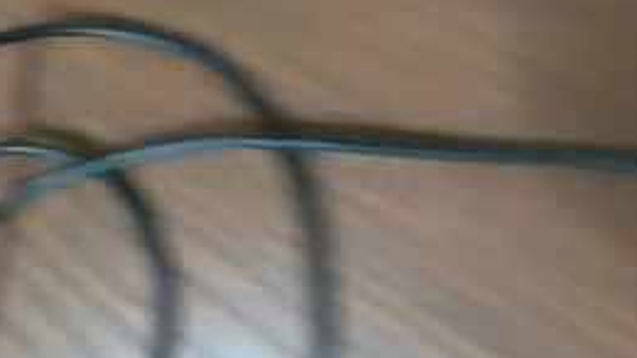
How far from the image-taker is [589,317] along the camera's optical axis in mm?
205

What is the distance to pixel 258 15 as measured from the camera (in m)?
0.233

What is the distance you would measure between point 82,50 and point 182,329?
0.093 meters

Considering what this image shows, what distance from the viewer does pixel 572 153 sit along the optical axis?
0.686 feet

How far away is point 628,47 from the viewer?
207 mm

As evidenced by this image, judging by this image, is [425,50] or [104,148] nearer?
[425,50]

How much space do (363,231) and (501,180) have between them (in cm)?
3.9

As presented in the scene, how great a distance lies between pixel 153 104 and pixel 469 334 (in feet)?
0.373

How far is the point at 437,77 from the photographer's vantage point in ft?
0.718

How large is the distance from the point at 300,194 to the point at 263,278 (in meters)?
0.026

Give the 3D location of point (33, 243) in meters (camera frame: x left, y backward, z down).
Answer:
(0.092, -0.248, 0.021)

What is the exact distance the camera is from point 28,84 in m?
0.252

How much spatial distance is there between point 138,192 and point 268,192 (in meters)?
0.042

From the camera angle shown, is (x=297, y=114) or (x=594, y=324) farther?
(x=297, y=114)

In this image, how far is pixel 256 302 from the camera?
0.747 ft

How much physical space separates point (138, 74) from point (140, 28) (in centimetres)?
1.4

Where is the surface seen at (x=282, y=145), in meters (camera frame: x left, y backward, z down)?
(0.010, -0.228, -0.009)

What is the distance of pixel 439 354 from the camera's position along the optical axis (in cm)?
21.4

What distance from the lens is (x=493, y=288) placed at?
21.2cm

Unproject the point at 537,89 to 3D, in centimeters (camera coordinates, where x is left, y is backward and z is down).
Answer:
(-5.6, -21.2, -2.3)
